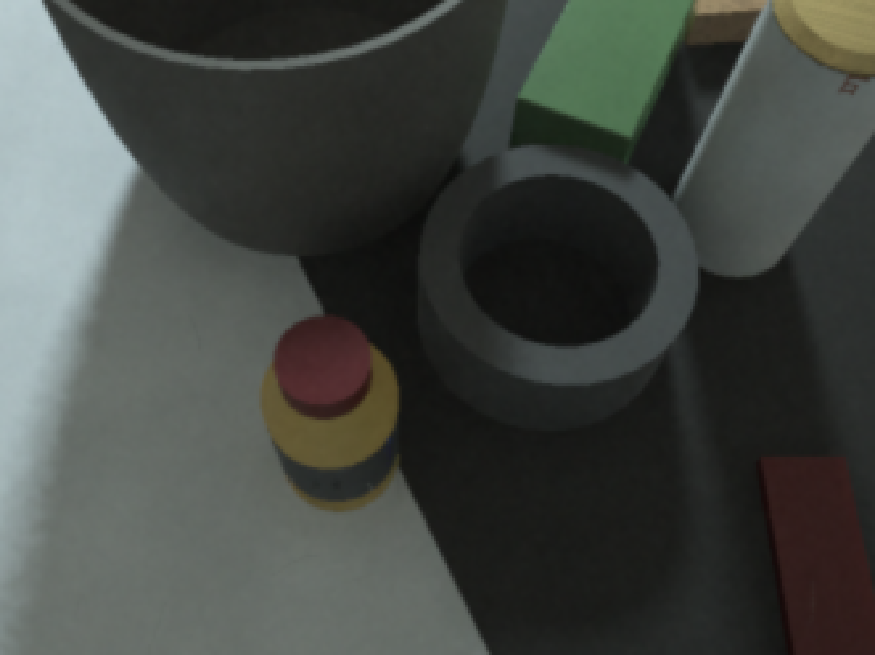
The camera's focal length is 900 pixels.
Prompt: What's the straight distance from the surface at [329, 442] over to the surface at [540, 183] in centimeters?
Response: 14.7

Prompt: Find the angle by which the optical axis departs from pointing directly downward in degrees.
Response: 26

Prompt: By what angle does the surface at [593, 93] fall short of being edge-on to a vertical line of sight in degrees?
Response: 90

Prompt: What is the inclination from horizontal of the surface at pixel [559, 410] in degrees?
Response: 90

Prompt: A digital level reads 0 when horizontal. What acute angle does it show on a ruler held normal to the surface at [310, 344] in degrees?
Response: 90

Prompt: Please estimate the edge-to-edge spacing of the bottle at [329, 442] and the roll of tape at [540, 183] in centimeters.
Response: 2.9

